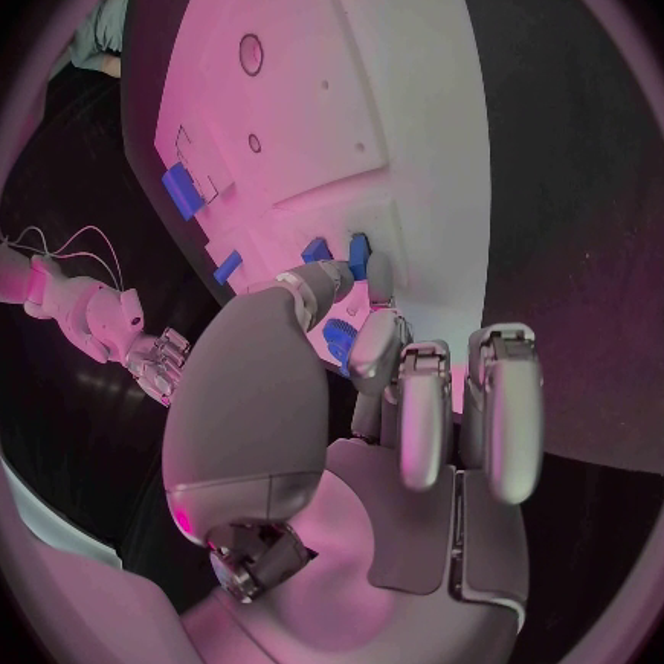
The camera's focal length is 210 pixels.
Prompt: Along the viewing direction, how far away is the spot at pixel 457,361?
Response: 6.3 in

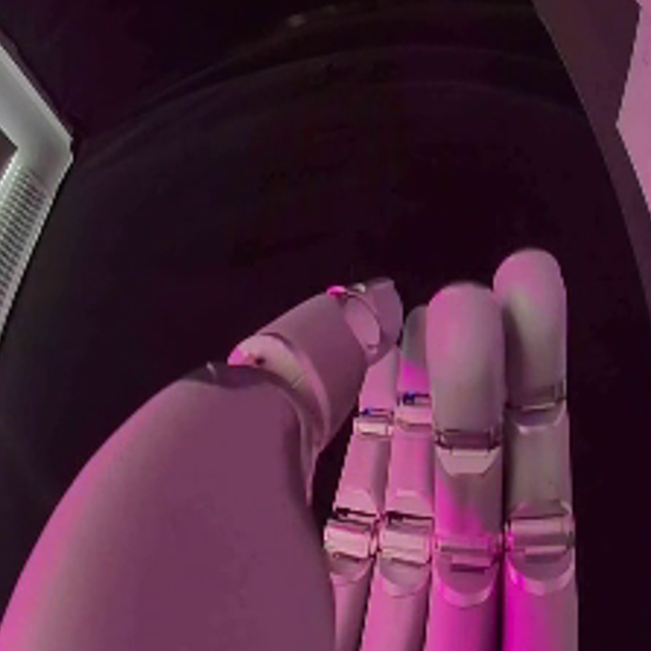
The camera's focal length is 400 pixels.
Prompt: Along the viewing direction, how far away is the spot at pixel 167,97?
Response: 53.8 in

